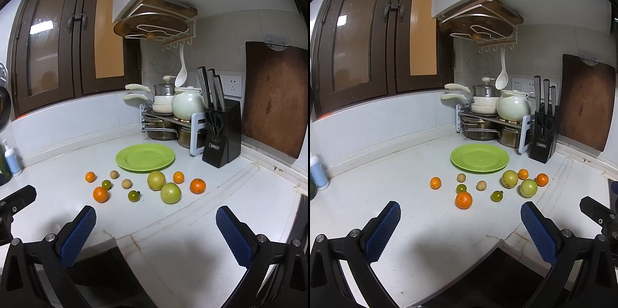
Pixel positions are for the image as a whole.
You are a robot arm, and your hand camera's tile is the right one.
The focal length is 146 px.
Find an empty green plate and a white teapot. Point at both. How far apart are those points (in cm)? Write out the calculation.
Empty green plate: pixel (480, 157), depth: about 56.0 cm
White teapot: pixel (513, 106), depth: about 52.6 cm
Offset in the image plane: about 24.2 cm
Depth offset = 56.0 - 52.6 = 3.4 cm
Distance = sqrt(offset in the image plane^2 + depth offset^2) = sqrt(24.2^2 + 3.4^2) = 24.4 cm
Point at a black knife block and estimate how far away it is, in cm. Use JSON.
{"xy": [543, 139], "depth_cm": 50.2}
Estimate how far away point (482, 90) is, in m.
0.644
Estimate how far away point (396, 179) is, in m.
0.445
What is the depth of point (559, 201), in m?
0.334
